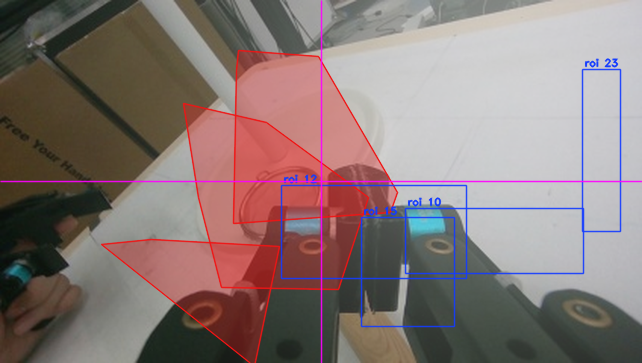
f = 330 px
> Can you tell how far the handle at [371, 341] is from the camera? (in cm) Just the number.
14.8
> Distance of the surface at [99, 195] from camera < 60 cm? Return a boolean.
True
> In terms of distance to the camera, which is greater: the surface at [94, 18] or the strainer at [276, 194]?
surface at [94, 18]
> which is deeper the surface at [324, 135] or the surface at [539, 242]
surface at [324, 135]
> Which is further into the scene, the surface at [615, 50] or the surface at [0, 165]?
surface at [0, 165]
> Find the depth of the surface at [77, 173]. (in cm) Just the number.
168.7
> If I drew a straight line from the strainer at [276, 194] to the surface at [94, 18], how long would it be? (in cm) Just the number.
200.7
